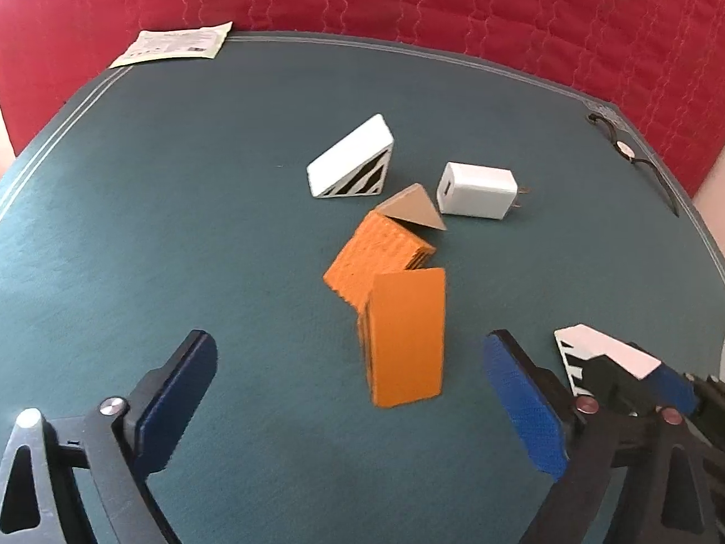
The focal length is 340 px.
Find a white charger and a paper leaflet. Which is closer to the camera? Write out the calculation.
White charger: pixel (478, 190), depth ≈ 18.8 cm
Paper leaflet: pixel (172, 45), depth ≈ 33.6 cm
Depths: 18.8 < 33.6
Closer: white charger
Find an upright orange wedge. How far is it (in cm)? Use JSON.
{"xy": [406, 337], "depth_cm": 12.8}
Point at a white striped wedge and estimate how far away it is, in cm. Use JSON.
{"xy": [350, 167], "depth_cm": 19.2}
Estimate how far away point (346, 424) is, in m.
0.123
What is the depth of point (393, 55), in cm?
37.3
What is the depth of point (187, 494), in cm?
9.4
